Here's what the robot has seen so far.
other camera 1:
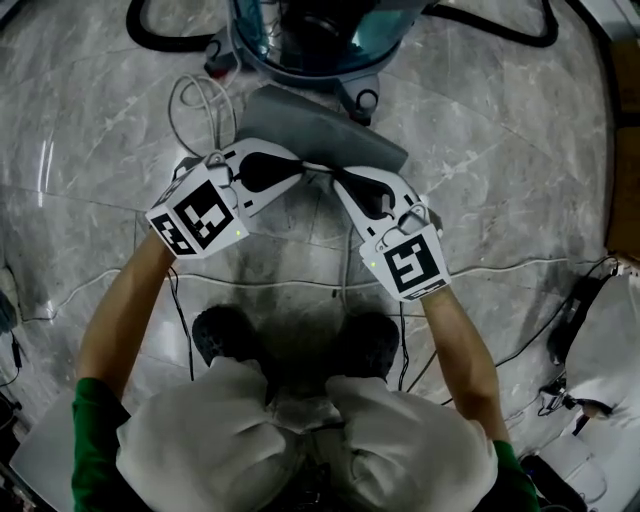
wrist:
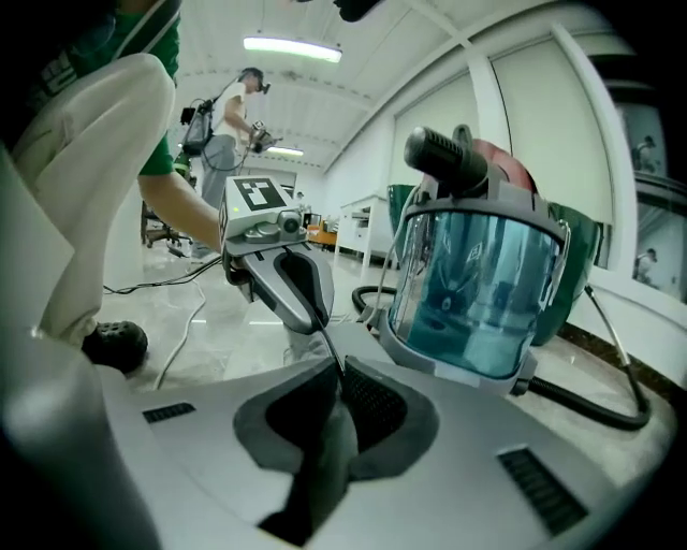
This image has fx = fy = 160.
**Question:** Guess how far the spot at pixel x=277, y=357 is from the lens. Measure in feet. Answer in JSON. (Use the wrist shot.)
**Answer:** {"result_ft": 1.0}

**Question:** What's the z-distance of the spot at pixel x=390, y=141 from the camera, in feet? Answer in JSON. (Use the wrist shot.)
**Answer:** {"result_ft": 6.8}

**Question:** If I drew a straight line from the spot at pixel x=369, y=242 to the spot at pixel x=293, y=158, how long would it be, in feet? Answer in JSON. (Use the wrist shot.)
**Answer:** {"result_ft": 16.0}

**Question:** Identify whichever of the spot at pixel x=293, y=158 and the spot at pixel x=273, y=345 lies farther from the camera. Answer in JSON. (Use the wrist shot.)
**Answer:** {"result": "spot at pixel x=293, y=158"}

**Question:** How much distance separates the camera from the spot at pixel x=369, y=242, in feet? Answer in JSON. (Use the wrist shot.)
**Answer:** {"result_ft": 5.4}

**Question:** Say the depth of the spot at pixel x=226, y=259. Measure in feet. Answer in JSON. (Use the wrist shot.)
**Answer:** {"result_ft": 0.5}

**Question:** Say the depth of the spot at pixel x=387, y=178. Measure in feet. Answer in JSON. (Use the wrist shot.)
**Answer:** {"result_ft": 7.3}

